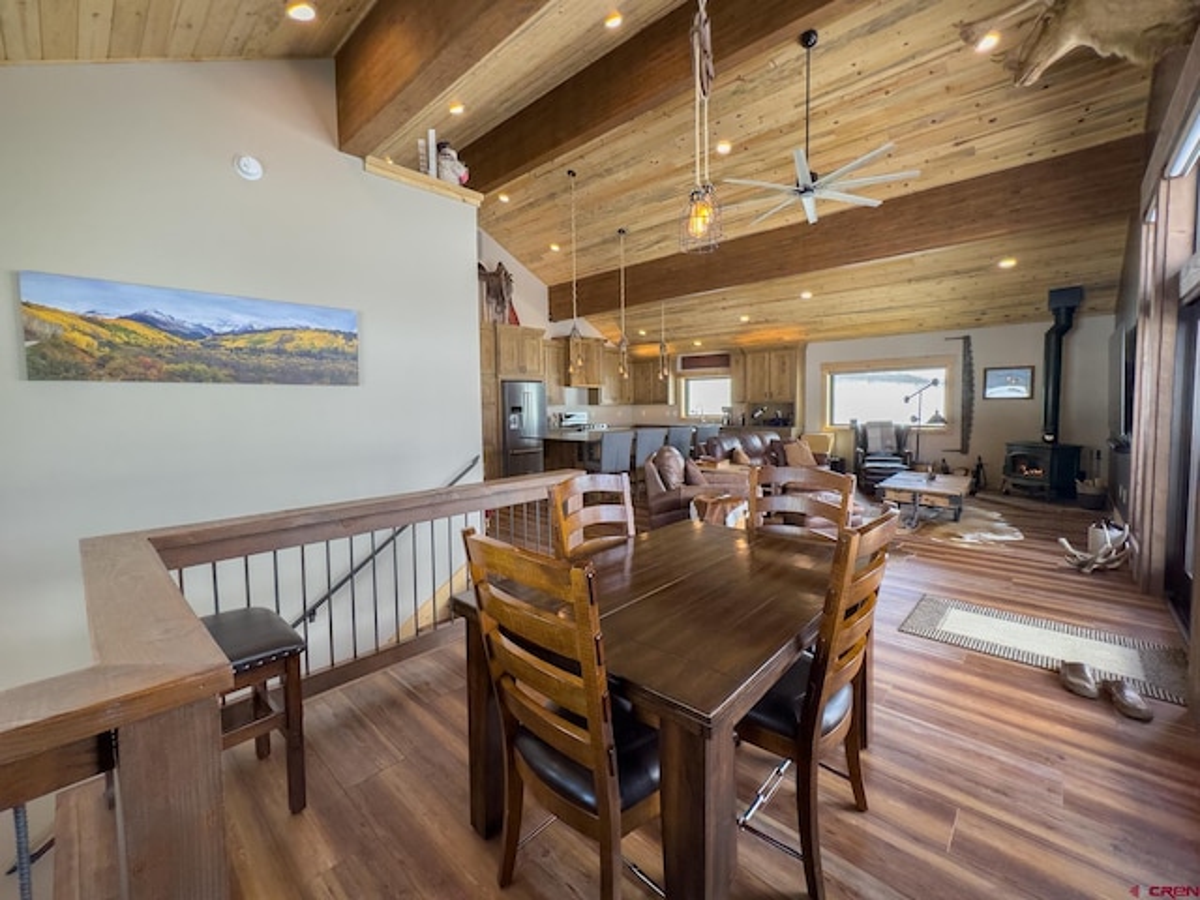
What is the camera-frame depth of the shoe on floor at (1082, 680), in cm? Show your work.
Opposite edges: (1060, 681), (1099, 681)
Actual size across the view ~ 18.4 cm
Apparent size = 1099 - 1060 = 39 px
Focal length ~ 520 px
Depth = focal length * actual size / apparent size = 520 * 18.4 / 39 = 245.3 cm
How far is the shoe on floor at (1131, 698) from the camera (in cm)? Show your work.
Opposite edges: (1108, 680), (1148, 722)
Actual size across the view ~ 25.4 cm
Apparent size = sqrt((1148 - 1108)**2 + (722 - 680)**2) = 58 px
Depth = focal length * actual size / apparent size = 520 * 25.4 / 58 = 227.7 cm
